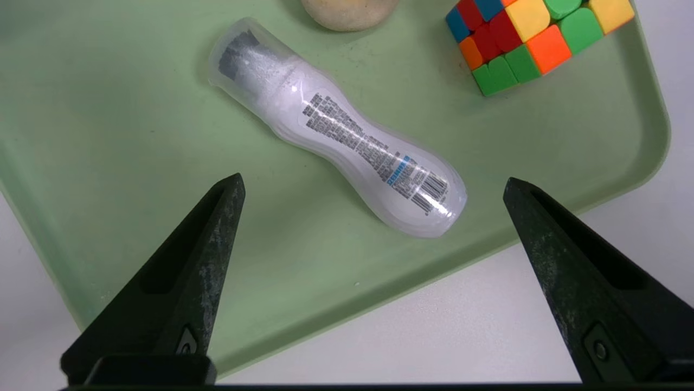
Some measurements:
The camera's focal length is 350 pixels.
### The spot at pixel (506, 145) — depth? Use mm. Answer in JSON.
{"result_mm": 225}

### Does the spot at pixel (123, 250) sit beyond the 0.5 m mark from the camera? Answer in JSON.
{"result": false}

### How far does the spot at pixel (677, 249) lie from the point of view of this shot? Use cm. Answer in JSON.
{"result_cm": 24.4}

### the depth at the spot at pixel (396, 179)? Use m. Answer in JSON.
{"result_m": 0.181}

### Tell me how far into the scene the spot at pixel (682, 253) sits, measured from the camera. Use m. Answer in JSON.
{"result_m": 0.245}

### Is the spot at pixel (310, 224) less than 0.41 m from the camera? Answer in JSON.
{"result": true}

